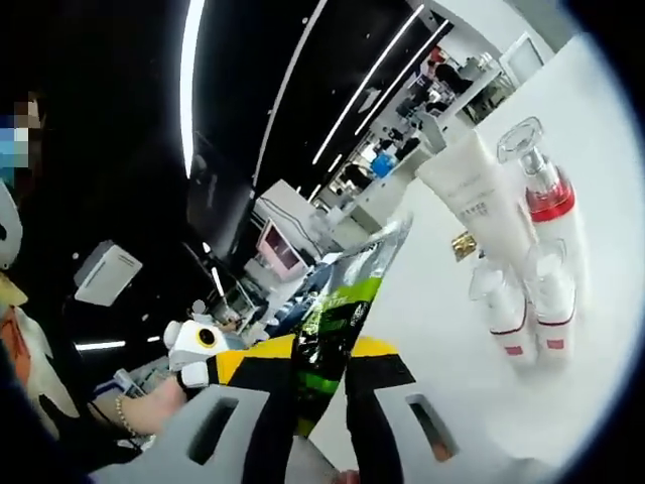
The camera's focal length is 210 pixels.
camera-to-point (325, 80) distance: 3.01 m.
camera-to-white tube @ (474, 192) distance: 0.11 m.
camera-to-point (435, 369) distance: 0.19 m.
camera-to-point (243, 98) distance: 2.20 m.
